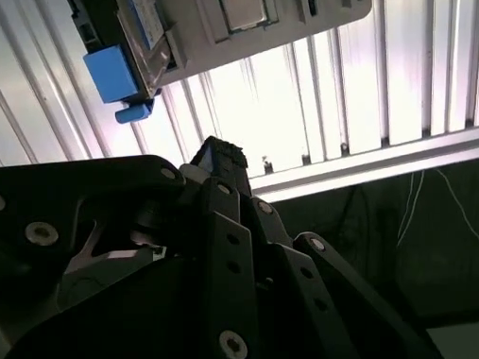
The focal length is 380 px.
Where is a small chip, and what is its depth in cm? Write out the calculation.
Position in the image: (243, 1)
Edge pixels: (225, 12), (262, 2)
Size in pixels = √((262 - 225)² + (12 - 2)²) = 38 px
Actual size ≈ 3.1 cm
Distance = focal length · actual size / size in pixels = 380 · 3.1 / 38 = 31.0 cm
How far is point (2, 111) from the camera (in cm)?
37.5
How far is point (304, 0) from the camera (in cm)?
29.0
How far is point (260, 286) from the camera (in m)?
0.10
